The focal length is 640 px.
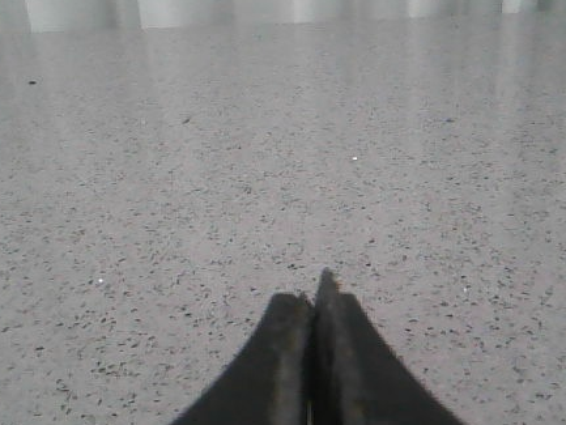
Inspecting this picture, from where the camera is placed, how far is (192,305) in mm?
257

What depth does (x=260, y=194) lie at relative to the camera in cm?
34.0

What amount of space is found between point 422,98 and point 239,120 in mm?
134

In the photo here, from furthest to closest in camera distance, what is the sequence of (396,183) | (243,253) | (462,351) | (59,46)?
1. (59,46)
2. (396,183)
3. (243,253)
4. (462,351)

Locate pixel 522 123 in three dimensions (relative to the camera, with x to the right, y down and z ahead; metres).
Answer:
(0.154, -0.057, 0.405)

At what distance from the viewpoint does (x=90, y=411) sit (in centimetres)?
21.2

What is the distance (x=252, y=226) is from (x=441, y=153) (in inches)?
5.14

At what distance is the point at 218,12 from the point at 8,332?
562 mm

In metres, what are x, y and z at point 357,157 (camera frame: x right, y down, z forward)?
(0.044, -0.032, 0.376)

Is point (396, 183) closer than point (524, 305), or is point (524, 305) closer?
point (524, 305)

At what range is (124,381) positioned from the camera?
0.223m

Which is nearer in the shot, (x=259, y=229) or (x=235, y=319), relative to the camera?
(x=235, y=319)

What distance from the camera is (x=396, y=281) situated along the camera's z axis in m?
0.262

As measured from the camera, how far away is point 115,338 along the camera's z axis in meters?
0.243

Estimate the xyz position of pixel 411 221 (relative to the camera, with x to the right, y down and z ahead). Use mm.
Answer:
(61, 4, 303)

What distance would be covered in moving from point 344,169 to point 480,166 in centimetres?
7.6

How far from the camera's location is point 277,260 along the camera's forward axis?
281 mm

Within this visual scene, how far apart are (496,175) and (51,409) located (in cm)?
24.2

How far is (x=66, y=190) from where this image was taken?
0.361 metres

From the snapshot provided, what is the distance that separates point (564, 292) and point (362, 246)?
0.085 meters

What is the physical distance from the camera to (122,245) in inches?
11.93

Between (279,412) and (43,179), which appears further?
(43,179)

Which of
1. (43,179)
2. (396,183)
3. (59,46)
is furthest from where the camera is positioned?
(59,46)
